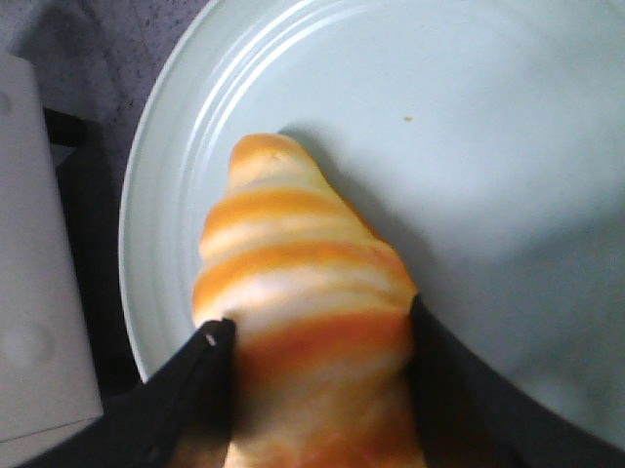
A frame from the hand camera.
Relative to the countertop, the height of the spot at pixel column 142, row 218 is 2.3 cm.
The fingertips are 5.4 cm off the countertop.
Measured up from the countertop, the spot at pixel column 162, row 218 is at 1.7 cm.
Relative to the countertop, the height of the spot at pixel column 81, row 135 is 0.0 cm.
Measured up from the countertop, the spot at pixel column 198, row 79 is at 2.0 cm.
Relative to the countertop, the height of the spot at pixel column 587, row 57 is 2.0 cm.
